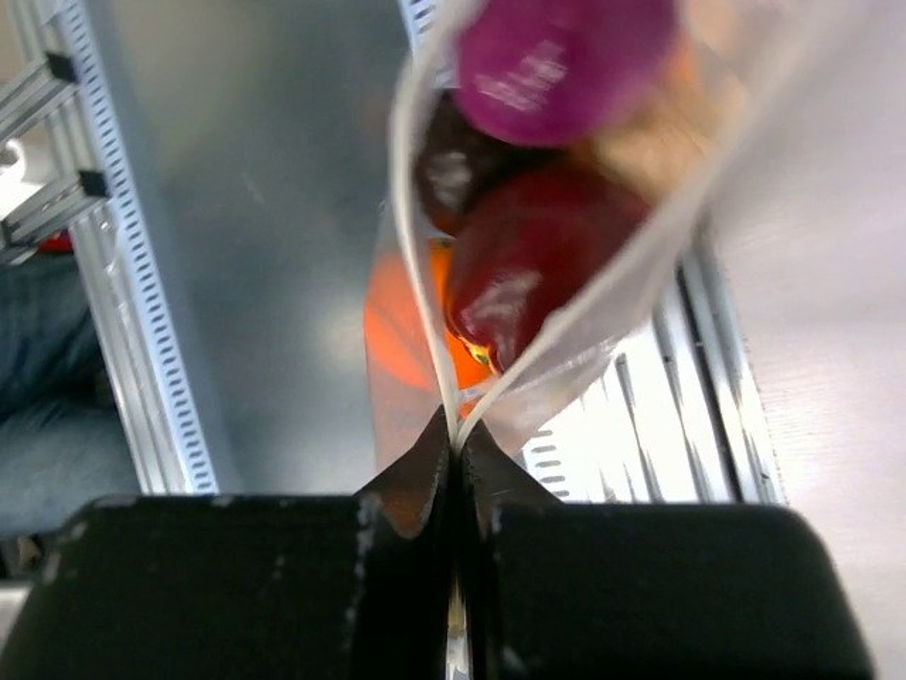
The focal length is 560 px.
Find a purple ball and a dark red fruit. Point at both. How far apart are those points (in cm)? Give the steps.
Purple ball: at (559, 50), depth ≈ 20.2 cm
Dark red fruit: at (538, 262), depth ≈ 21.7 cm
Offset across the image ≈ 7.6 cm
Depth offset = 21.7 − 20.2 = 1.5 cm
Distance = √(offset across the image² + depth offset²) = √(7.6² + 1.5²) = 7.7 cm
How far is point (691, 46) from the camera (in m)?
0.312
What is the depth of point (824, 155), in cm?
30.1
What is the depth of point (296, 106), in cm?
45.3
